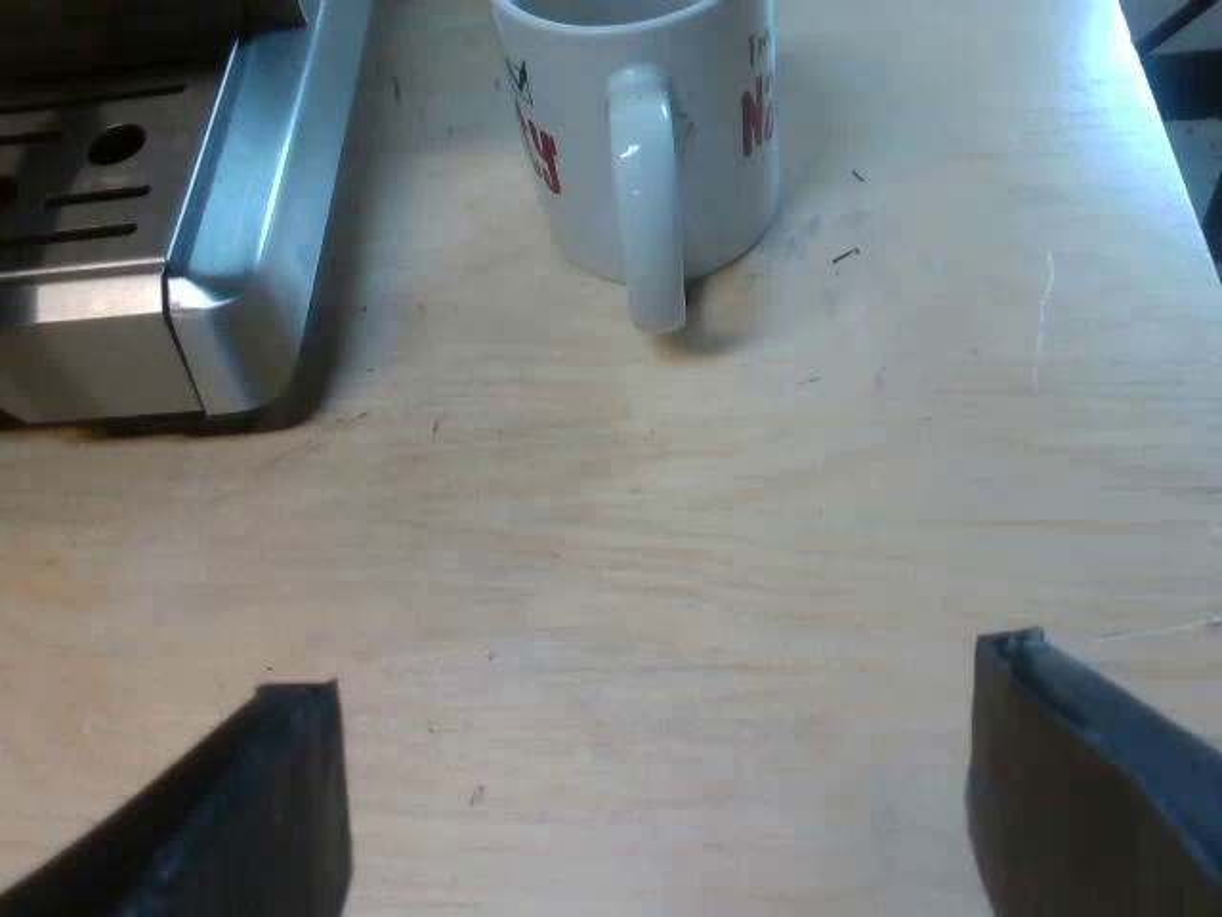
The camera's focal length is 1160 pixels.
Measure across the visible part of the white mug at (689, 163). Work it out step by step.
True size ≈ 7.6 cm
Opposite edges: (531, 167), (777, 161)
Size in the image = sqrt((777 - 531)^2 + (167 - 161)^2) = 246 px
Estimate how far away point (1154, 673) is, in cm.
28.5
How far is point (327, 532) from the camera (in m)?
0.340
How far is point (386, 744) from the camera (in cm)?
30.0
